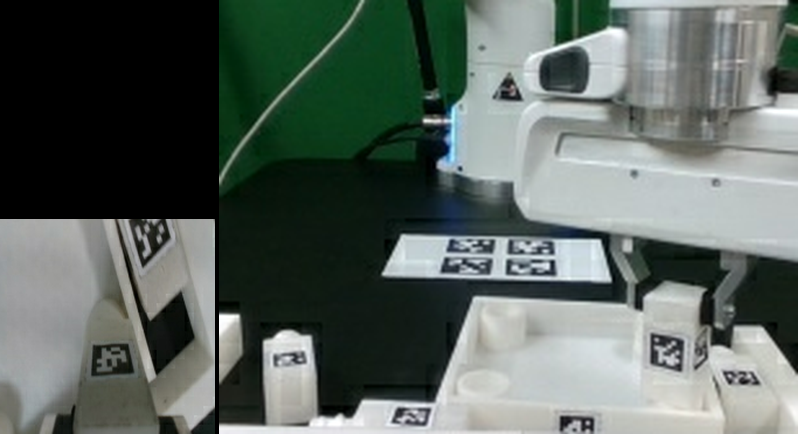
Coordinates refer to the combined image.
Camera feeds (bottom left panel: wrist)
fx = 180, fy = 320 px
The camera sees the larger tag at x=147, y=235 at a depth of 12 cm.
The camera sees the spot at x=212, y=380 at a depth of 14 cm.
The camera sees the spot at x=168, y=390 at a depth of 15 cm.
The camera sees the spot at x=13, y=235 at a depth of 14 cm.
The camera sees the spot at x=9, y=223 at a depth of 14 cm.
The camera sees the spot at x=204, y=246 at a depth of 12 cm.
